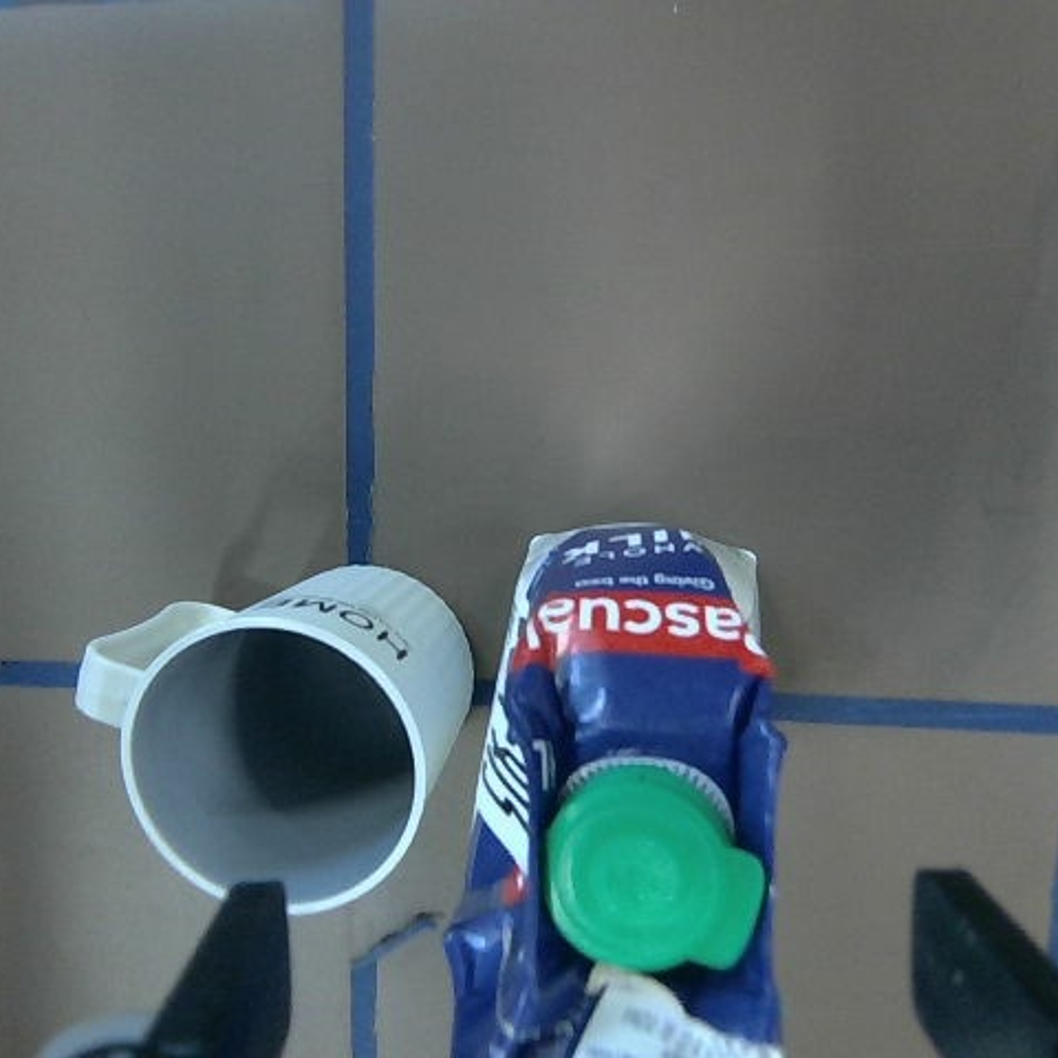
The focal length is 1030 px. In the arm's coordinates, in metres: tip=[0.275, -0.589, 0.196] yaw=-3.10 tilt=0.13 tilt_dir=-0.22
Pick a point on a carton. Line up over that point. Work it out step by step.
Carton: pixel (635, 818)
Spot straight below the gripper: (594, 888)
Offset right in the image: about 0.006 m
Offset up in the image: about 0.011 m
Image right, in the arm's axes = (cos(yaw), sin(yaw)) = (cos(-3.10), sin(-3.10)) = (-0.999, -0.042)
Image up, in the arm's axes = (-sin(yaw), cos(yaw)) = (0.042, -0.999)
Move = offset right * image right + offset up * image up = 0.006 * (-0.999, -0.042) + 0.011 * (0.042, -0.999) = (-0.006, -0.011) m
New position = tip + move = (0.275, -0.589) + (-0.006, -0.011) = (0.269, -0.600) m
Distance to move = sqrt((-0.006)^2 + (-0.011)^2) = 0.013 m
Lined up already (within 0.02 m)? 0.013 < 0.02, so yes
